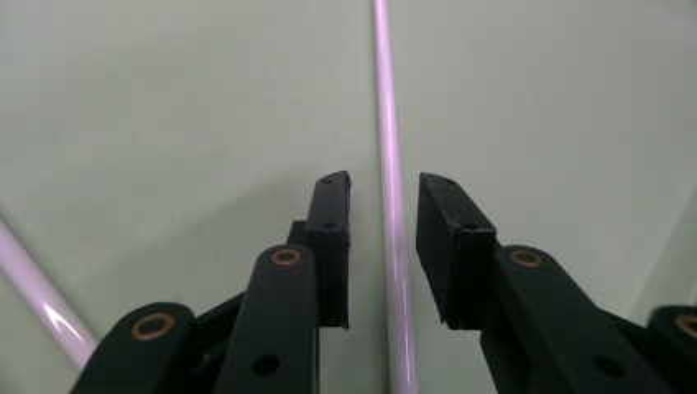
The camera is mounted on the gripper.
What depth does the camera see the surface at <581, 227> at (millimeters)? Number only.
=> 152
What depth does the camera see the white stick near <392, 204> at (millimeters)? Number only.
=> 119
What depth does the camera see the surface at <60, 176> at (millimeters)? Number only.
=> 104
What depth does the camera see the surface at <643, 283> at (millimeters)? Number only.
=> 152
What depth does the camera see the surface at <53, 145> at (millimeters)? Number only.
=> 106
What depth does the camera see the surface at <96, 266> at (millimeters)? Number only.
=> 100
